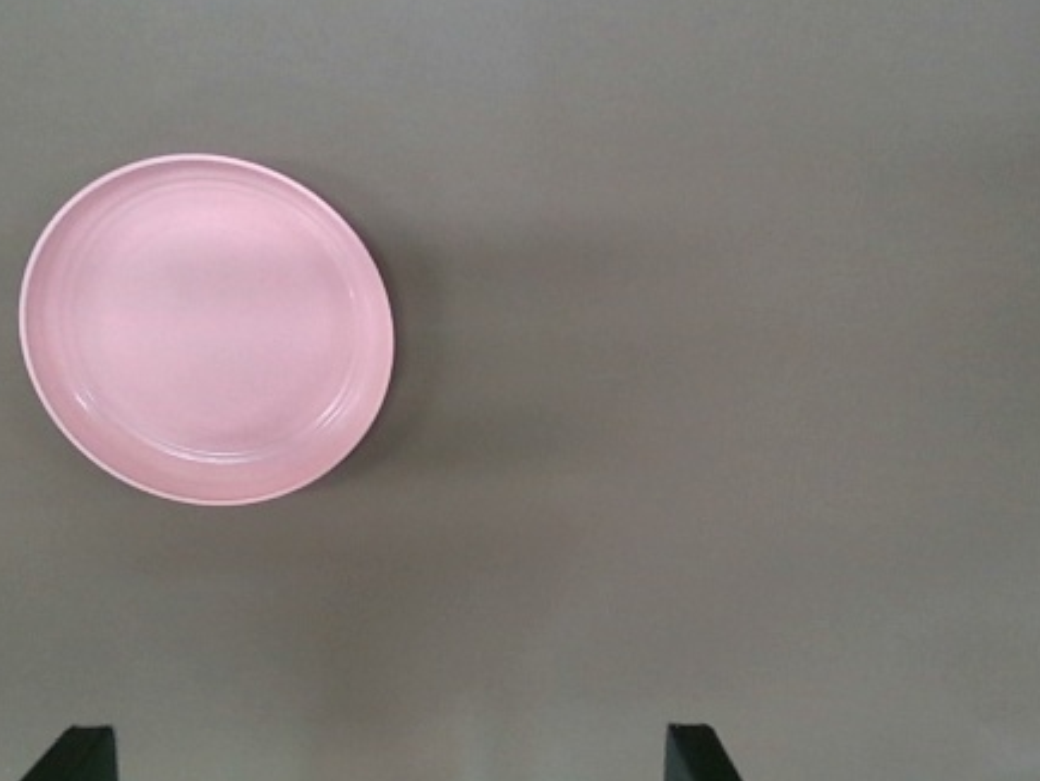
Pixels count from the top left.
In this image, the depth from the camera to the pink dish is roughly 513 millimetres.
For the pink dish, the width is 197 millimetres.
